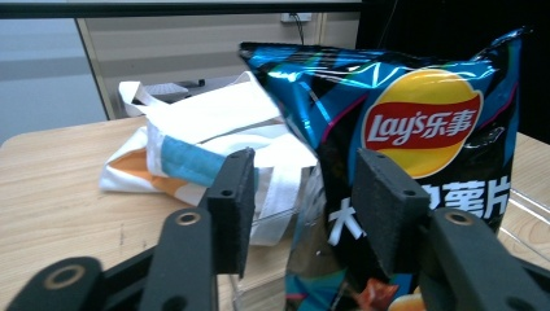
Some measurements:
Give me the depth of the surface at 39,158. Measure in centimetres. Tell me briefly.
The estimated depth of the surface at 39,158 from the camera is 38.3 centimetres.

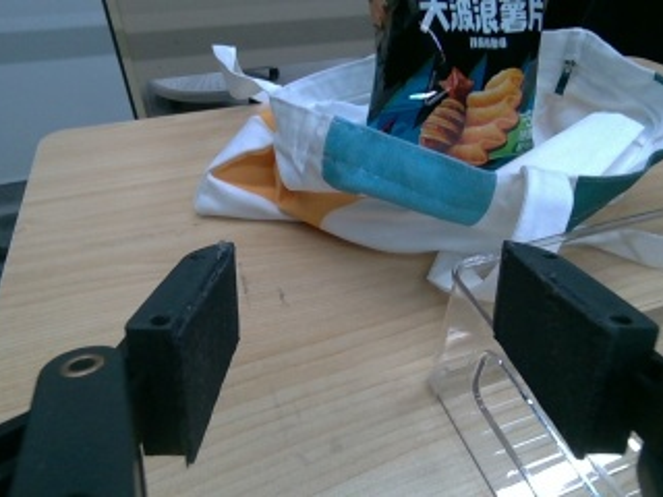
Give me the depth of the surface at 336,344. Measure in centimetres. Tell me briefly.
The estimated depth of the surface at 336,344 from the camera is 25.4 centimetres.

